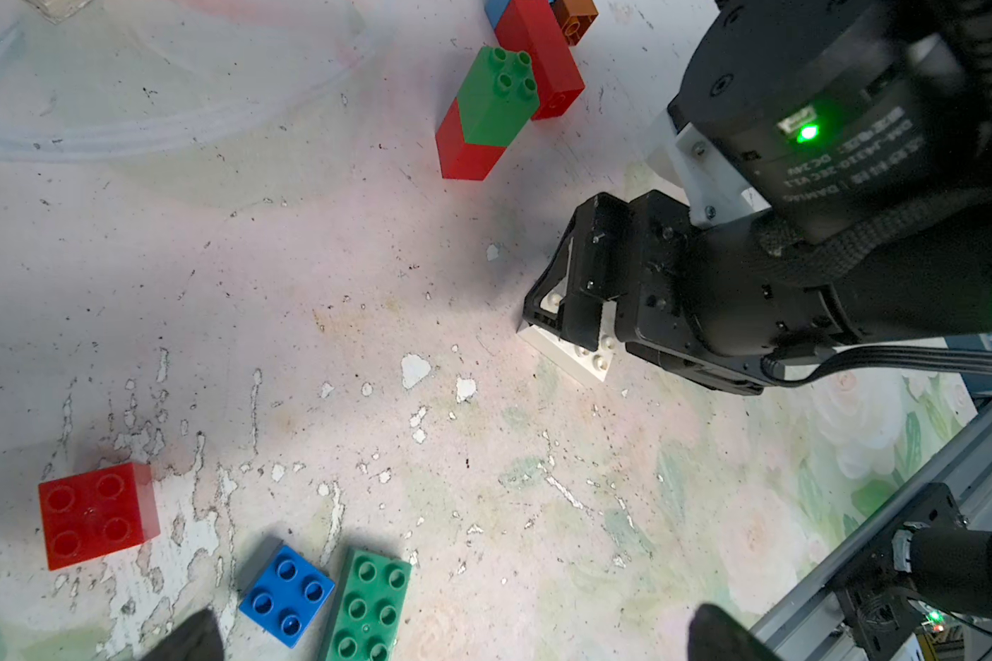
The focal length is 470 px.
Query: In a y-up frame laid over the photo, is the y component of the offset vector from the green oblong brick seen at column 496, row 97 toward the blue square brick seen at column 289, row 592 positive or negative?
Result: negative
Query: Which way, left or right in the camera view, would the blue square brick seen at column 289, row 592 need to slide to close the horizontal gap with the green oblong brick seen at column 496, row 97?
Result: right
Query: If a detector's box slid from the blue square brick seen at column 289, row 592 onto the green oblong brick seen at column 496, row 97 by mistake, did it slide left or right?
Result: right
